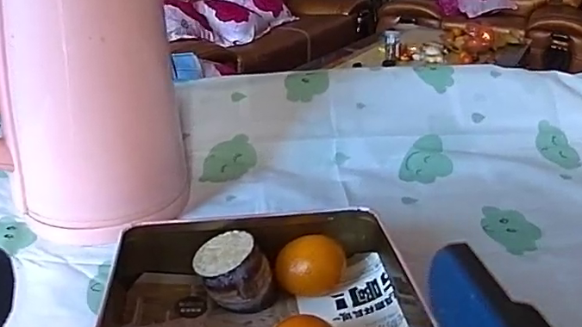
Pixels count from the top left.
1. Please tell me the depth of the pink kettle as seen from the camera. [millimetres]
The pink kettle sits about 354 millimeters away.
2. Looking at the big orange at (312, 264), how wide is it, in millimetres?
Best guess: 40 millimeters.
